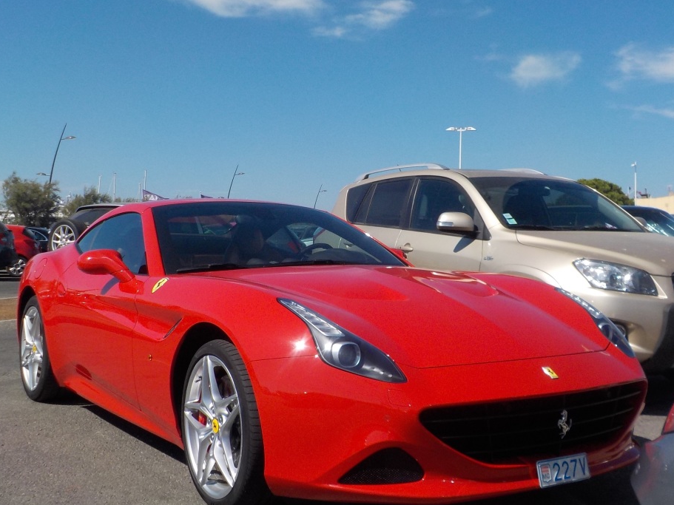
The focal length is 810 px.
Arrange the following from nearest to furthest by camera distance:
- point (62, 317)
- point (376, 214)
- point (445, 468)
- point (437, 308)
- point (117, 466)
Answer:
point (445, 468) → point (437, 308) → point (117, 466) → point (62, 317) → point (376, 214)

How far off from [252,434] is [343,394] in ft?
1.42

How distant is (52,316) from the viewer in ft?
17.1

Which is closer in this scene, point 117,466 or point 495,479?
point 495,479

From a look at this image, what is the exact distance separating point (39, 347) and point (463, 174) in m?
3.73

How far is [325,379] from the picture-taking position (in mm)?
2991

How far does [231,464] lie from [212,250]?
1.40m

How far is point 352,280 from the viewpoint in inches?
151

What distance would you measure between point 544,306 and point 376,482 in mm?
1330

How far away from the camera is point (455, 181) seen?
23.0 feet

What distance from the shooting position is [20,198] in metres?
60.8

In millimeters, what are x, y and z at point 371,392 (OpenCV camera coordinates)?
(121, 497, 2925)

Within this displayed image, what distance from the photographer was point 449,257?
21.7ft

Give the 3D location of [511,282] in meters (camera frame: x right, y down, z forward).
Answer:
(0.89, 0.15, 4.19)

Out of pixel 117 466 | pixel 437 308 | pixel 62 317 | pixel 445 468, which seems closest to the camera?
pixel 445 468

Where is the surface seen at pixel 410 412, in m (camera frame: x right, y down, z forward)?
(0.25, 0.56, 2.87)

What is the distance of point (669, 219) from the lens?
12746 mm

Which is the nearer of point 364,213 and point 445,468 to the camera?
point 445,468

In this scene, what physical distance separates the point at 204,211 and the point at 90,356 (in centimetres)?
104

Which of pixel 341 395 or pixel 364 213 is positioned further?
pixel 364 213

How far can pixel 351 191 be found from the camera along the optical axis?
8.41 m

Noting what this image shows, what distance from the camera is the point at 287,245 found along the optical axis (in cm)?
458

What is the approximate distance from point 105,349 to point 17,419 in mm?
1098
